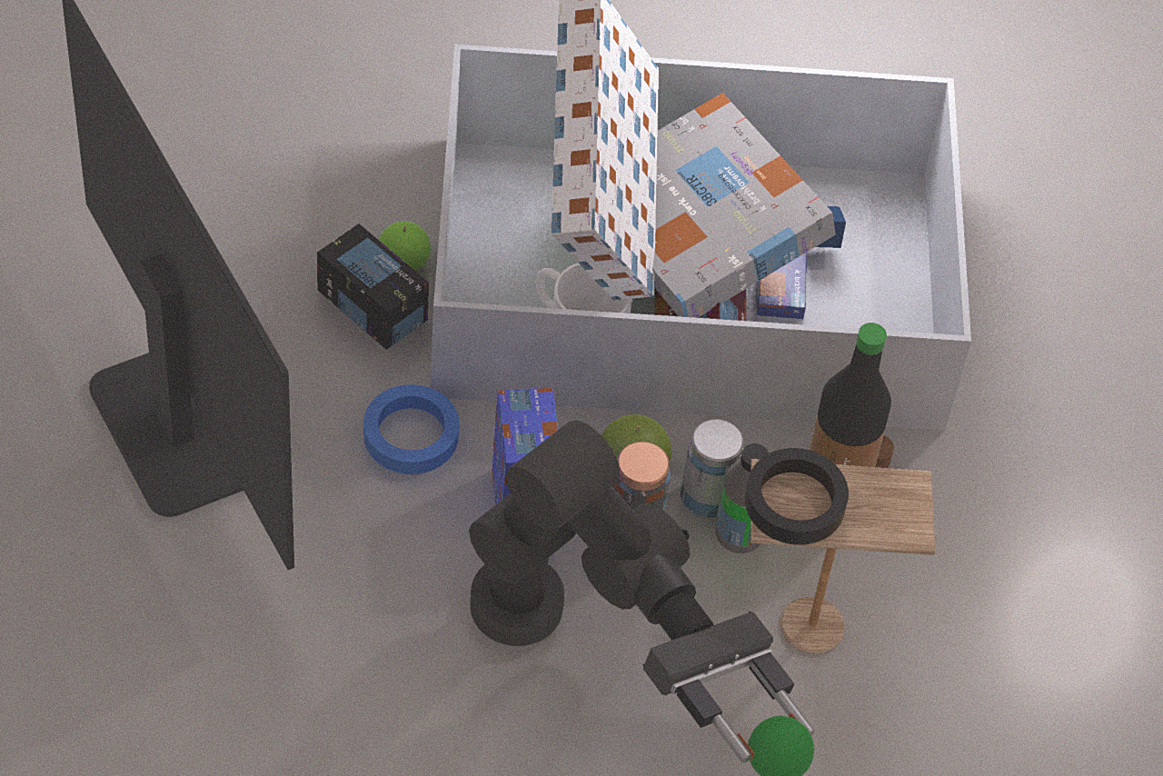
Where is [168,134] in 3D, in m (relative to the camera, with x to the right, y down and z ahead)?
(-0.510, -0.313, 3.402)

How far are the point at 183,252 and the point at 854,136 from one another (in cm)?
94.0

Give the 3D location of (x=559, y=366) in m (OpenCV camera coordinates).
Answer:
(-0.025, -0.024, 3.133)

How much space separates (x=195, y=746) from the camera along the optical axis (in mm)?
2895

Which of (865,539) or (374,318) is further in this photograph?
(374,318)

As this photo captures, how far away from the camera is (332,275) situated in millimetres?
3218

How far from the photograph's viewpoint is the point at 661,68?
3304mm

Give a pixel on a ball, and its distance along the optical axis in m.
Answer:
[781,747], 2.719 m

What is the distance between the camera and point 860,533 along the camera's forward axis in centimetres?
282.3

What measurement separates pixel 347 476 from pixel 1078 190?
1.008m

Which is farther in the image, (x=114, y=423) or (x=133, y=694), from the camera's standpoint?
(x=114, y=423)

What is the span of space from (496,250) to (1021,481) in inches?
26.93

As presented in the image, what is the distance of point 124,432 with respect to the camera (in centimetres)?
311.7

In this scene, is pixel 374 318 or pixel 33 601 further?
pixel 374 318

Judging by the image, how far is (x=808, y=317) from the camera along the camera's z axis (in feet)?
10.799

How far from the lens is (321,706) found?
2.933m

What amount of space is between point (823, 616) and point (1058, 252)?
63.2 centimetres

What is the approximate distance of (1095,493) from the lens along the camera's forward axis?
3.168 meters

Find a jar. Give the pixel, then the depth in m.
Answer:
(710, 465), 3.031 m
